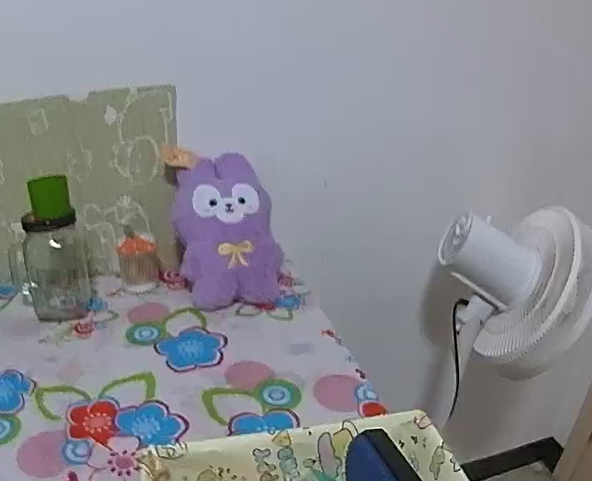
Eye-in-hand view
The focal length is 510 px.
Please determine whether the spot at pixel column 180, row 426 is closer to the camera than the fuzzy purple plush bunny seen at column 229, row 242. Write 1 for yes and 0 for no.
1
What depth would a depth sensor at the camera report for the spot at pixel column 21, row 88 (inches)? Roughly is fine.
24
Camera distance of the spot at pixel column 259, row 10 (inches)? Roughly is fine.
27
